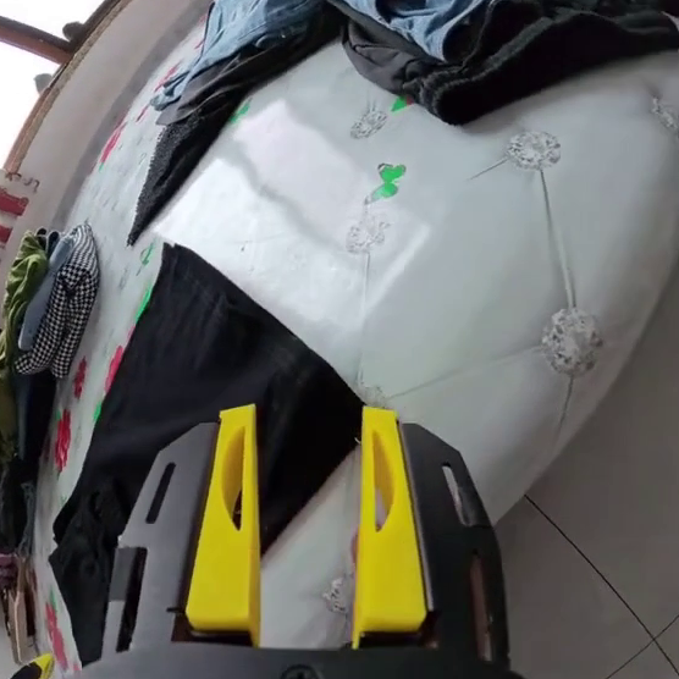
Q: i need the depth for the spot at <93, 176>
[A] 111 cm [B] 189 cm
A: A
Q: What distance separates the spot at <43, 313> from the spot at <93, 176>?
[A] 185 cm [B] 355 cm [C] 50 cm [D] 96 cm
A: D
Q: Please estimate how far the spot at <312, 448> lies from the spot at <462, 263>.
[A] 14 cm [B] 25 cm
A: A
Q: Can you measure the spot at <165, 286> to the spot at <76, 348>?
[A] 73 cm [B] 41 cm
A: B
